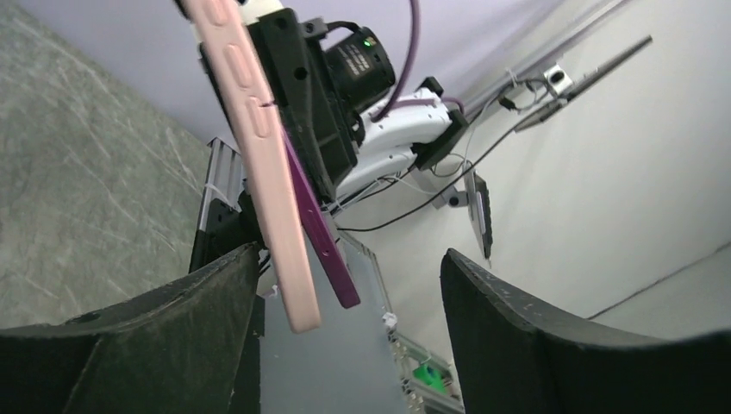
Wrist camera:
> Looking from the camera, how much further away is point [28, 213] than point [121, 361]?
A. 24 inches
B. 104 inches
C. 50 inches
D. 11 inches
D
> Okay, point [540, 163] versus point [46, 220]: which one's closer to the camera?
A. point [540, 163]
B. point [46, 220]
B
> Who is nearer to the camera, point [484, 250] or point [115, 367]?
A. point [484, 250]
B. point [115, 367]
B
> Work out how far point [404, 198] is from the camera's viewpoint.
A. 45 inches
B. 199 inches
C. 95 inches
A
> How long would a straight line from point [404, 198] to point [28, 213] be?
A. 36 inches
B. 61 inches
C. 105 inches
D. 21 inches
A
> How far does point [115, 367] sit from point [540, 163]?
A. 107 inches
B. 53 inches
B
